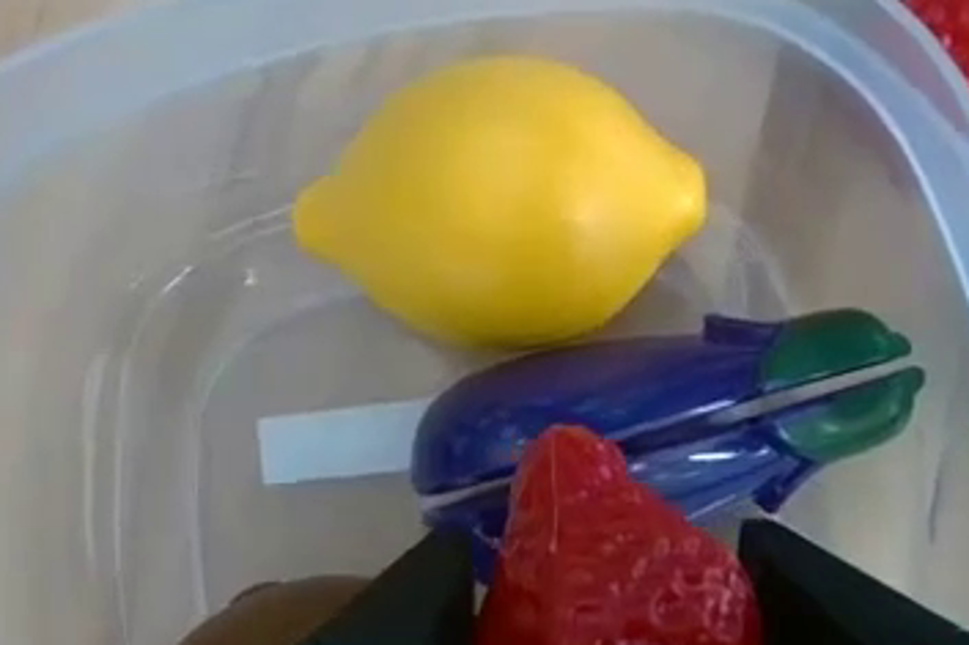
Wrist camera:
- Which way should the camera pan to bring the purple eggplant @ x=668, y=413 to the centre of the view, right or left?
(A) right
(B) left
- A
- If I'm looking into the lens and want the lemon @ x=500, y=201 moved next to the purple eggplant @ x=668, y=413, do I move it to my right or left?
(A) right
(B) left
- B
